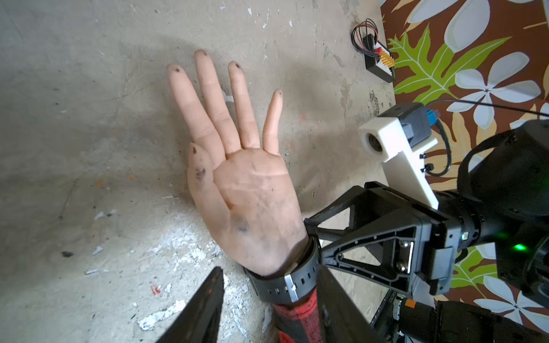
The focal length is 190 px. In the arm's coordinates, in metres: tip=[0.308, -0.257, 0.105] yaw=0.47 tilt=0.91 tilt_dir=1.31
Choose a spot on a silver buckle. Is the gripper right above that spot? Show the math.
Silver buckle: pixel (290, 286)
Spot straight below the gripper: (225, 255)
Gap right in the image ≈ 0.048 m
Gap up in the image ≈ -0.027 m
Image right, in the arm's axes = (cos(yaw), sin(yaw)) = (cos(0.47), sin(0.47)) = (0.892, 0.453)
Image up, in the arm's axes = (-sin(yaw), cos(yaw)) = (-0.453, 0.892)
Move = gap right * image right + gap up * image up = 0.048 * (0.892, 0.453) + (-0.027) * (-0.453, 0.892) = (0.055, -0.002) m
Goal = tip + move = (0.308, -0.257) + (0.055, -0.002) = (0.363, -0.259) m
Distance to move = sqrt(0.055^2 + (-0.002)^2) = 0.055 m
Lined up (within 0.02 m)? 0.055 >= 0.02, so no
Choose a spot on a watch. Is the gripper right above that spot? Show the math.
Watch: pixel (267, 284)
Spot straight below the gripper: (225, 255)
Gap right in the image ≈ 0.036 m
Gap up in the image ≈ -0.026 m
Image right, in the arm's axes = (cos(yaw), sin(yaw)) = (cos(0.47), sin(0.47)) = (0.892, 0.453)
Image up, in the arm's axes = (-sin(yaw), cos(yaw)) = (-0.453, 0.892)
Move = gap right * image right + gap up * image up = 0.036 * (0.892, 0.453) + (-0.026) * (-0.453, 0.892) = (0.044, -0.007) m
Goal = tip + move = (0.308, -0.257) + (0.044, -0.007) = (0.352, -0.264) m
Distance to move = sqrt(0.044^2 + (-0.007)^2) = 0.045 m
Lined up (within 0.02 m)? 0.045 >= 0.02, so no
